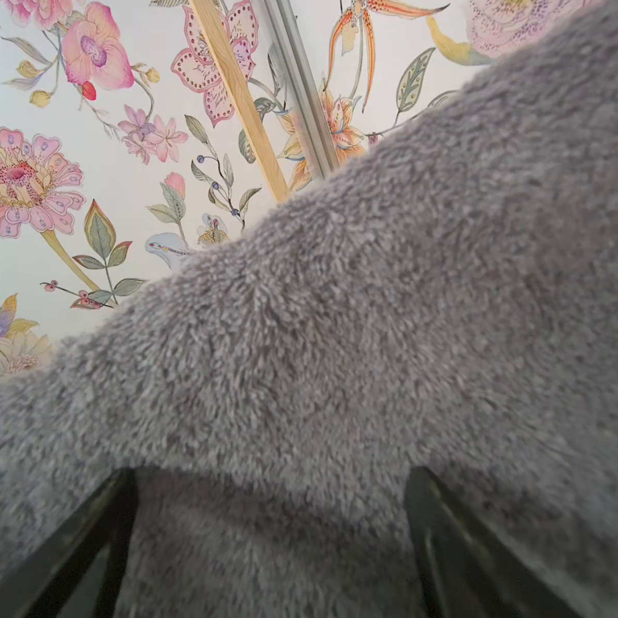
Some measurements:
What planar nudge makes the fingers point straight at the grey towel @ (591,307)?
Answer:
Right 7.0cm, then up 5.2cm.
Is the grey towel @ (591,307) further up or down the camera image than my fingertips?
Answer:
Up.
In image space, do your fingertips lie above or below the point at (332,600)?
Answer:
Above.
